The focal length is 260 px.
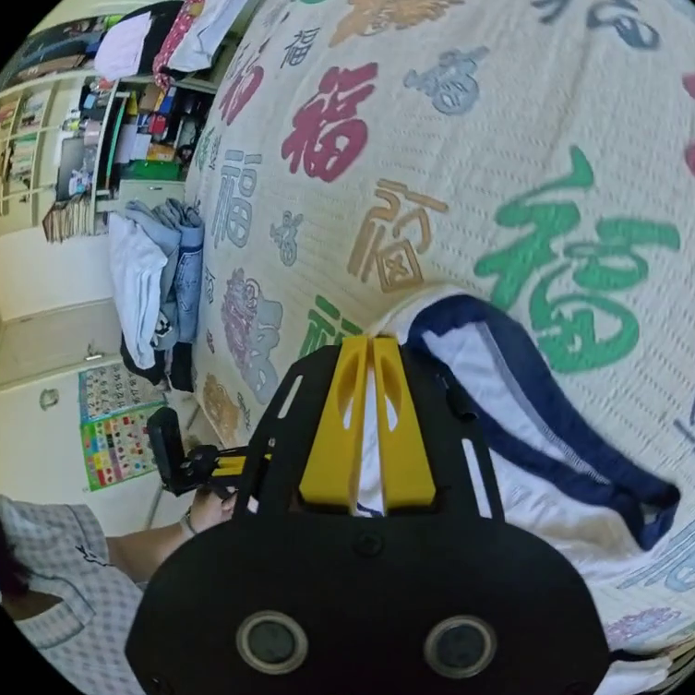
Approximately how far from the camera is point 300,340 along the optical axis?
0.834 feet

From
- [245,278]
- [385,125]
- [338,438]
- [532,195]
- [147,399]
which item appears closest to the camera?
[338,438]

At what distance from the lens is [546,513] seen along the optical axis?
11.5 cm

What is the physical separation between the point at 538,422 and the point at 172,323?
556 mm

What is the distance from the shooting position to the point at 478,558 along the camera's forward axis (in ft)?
0.13

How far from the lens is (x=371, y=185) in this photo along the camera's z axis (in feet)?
0.54

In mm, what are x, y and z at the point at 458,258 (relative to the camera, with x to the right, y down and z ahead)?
(62, -50, 133)

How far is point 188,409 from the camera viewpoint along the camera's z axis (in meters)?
1.58

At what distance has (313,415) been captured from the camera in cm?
8.1

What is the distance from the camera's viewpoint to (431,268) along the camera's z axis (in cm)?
14.6

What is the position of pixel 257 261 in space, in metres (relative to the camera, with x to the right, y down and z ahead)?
(-0.106, -0.099, 0.287)

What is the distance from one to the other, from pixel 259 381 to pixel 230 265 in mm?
168

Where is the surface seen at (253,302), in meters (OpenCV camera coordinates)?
(-0.117, -0.055, 0.309)

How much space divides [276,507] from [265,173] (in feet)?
1.03

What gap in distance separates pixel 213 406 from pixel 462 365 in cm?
55.9

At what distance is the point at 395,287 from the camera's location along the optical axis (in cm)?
16.7

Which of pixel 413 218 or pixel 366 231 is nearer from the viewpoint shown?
pixel 413 218

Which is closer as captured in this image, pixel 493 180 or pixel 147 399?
pixel 493 180

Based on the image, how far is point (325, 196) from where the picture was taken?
0.644ft

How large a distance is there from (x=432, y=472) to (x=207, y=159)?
0.57 metres

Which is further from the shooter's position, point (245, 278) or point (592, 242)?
point (245, 278)

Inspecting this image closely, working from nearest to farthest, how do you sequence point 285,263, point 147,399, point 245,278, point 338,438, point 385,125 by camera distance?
point 338,438, point 385,125, point 285,263, point 245,278, point 147,399

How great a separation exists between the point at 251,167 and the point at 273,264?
0.469 ft
